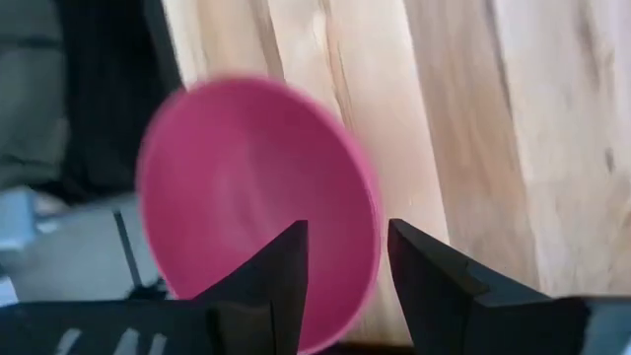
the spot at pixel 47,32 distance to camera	51.8 centimetres
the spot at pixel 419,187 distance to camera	20.2 centimetres
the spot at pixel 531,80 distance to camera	16.8 centimetres
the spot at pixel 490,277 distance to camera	6.6 centimetres
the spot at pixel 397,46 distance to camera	19.5 centimetres
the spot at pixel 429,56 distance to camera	18.8 centimetres
